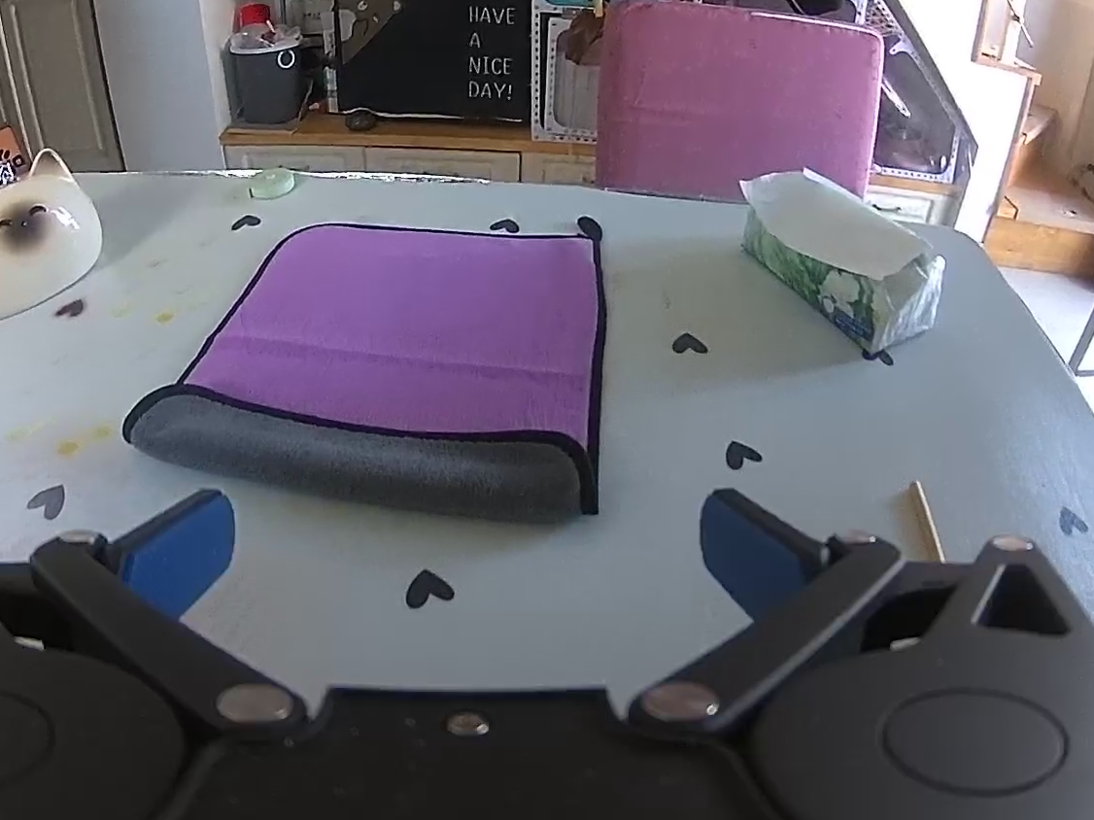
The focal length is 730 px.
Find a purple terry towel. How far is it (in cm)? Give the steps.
Location: (395, 368)
Opposite edges: (194, 360), (598, 379)
Size in pixels = sqrt((598 - 194)**2 + (379 - 360)**2) = 404 px
Physical size ~ 29.2 cm
Depth = focal length * physical size / size in pixels = 730 * 29.2 / 404 = 52.8 cm
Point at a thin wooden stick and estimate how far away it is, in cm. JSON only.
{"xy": [919, 495], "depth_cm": 38.4}
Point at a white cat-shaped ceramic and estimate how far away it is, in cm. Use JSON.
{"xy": [7, 250], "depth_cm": 53.3}
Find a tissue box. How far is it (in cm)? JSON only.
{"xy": [854, 262], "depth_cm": 49.7}
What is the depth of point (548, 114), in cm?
204.1
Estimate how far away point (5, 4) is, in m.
2.02
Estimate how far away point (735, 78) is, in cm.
166.0
